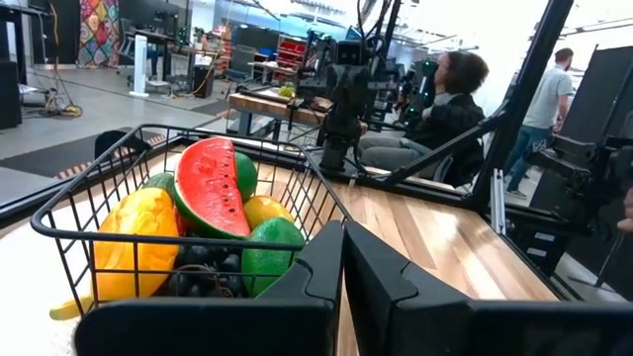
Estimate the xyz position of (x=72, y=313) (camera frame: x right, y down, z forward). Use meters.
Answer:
(-0.207, 0.113, 0.267)

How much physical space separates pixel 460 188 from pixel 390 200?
0.897 ft

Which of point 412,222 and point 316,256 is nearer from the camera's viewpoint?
point 316,256

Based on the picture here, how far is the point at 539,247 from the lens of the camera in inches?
30.56

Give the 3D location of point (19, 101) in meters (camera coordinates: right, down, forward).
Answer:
(-2.704, -0.716, 2.862)

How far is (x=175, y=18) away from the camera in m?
4.997

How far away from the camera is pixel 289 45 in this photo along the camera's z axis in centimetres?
504.7

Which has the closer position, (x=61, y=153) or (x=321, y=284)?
(x=321, y=284)

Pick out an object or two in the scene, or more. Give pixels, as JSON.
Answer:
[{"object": "red watermelon slice", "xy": [210, 186]}]

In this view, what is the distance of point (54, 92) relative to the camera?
142.89 inches

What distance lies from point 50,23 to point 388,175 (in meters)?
4.853

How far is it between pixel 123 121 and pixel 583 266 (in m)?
4.754

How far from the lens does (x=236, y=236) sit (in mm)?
290

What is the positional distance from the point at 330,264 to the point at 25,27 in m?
4.970

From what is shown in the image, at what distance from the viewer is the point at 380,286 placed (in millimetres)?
65

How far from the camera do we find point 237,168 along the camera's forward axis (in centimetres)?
37.6

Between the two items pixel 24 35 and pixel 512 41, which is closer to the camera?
pixel 24 35

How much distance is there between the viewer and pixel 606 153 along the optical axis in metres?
0.699
